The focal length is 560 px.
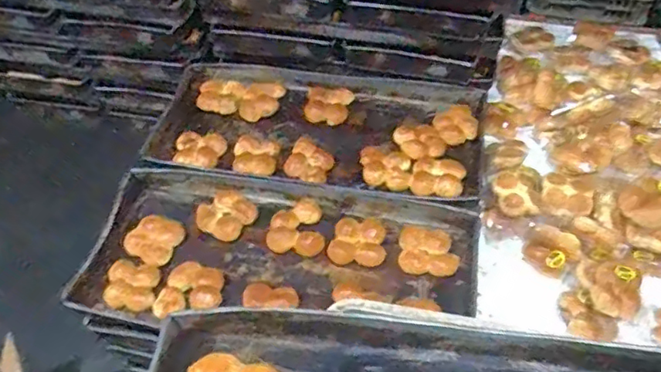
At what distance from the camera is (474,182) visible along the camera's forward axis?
1.30 metres

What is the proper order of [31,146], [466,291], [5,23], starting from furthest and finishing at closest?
[31,146]
[5,23]
[466,291]

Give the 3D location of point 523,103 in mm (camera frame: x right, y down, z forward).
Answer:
(512, -220, 1485)

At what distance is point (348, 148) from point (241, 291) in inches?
17.26

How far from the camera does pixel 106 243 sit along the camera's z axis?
128.8 cm

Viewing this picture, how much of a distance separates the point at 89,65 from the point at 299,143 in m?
0.84

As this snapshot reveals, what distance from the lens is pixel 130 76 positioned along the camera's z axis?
1797 millimetres

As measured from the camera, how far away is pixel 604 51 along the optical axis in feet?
5.42

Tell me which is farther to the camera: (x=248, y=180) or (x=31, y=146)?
(x=31, y=146)

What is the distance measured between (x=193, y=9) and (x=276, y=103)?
0.36 metres

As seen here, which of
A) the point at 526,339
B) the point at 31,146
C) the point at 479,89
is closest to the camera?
the point at 526,339

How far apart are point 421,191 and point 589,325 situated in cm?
44.5

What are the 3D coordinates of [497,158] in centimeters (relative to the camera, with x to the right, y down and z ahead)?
(39.2, -6.4, 131.2)

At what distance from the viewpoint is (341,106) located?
4.819 ft

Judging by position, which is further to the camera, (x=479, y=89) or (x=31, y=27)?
(x=31, y=27)

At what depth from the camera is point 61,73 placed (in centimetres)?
182.4

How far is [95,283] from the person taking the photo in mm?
1212

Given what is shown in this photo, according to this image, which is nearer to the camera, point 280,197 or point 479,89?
point 280,197

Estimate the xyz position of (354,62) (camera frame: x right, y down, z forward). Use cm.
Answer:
(6.5, -33.2, 149.7)

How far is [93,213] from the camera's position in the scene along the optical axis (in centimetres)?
201.8

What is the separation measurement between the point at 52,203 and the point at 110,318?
1.00m

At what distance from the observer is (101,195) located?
1984 millimetres

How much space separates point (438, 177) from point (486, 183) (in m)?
0.11
